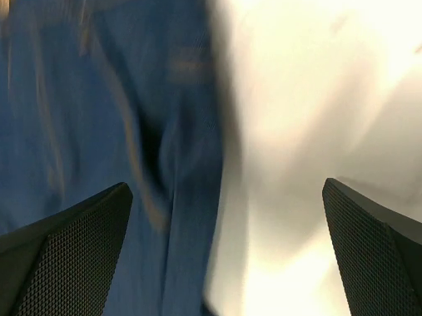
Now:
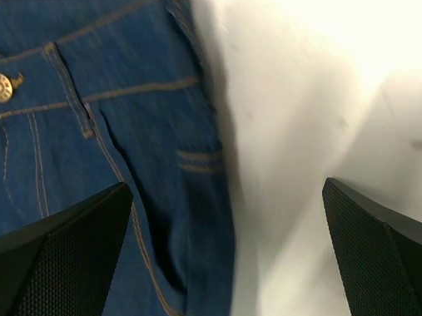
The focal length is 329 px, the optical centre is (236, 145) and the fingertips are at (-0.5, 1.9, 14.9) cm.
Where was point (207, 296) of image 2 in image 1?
[192, 209]
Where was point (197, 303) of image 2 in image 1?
[182, 214]
